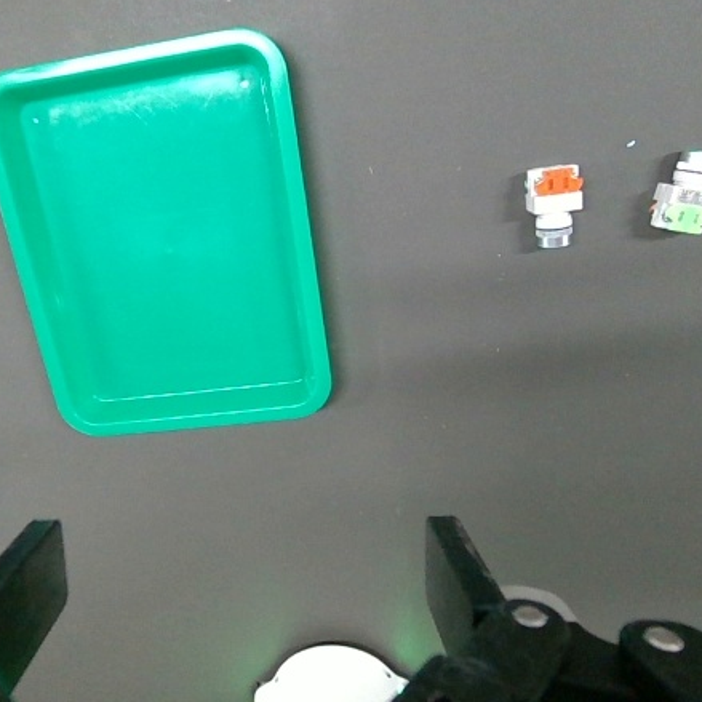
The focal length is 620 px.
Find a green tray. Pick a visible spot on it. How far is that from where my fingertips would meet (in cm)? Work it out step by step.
Where the fingertips would meet: pixel (247, 559), depth ≈ 16.4 cm
Green tray: pixel (162, 229), depth ≈ 55.2 cm
Forward = object depth - fingertip depth = 55.2 - 16.4 = 38.8 cm
Right of the fingertips ≈ -10.0 cm
Down from the fingertips ≈ -14.7 cm
Straight-line distance = √(forward² + right² + down²) = √(38.8² + (-10.0)² + (-14.7)²) = 42.7 cm
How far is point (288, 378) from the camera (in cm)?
58.4
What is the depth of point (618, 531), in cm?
60.1
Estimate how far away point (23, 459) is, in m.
0.65
